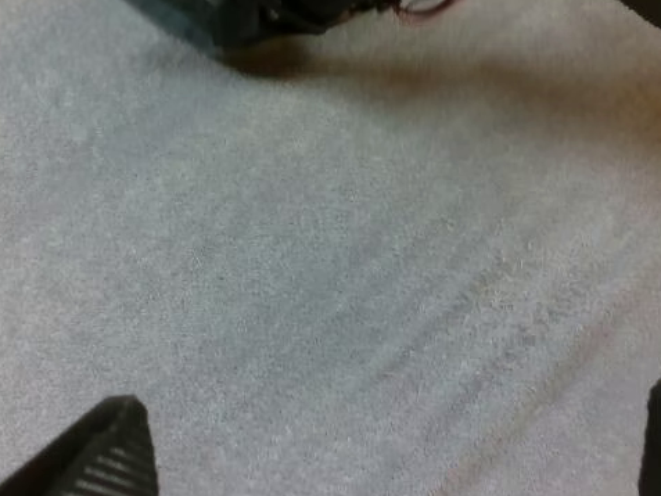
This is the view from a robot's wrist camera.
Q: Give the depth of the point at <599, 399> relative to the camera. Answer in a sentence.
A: The point at <599, 399> has a depth from the camera of 48.4 centimetres.
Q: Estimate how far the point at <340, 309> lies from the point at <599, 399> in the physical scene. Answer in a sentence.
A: The actual distance between the point at <599, 399> and the point at <340, 309> is close to 15.8 centimetres.
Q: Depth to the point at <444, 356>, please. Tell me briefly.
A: The point at <444, 356> is at a depth of 48.5 centimetres.
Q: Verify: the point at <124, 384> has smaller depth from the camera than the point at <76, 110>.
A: Yes.
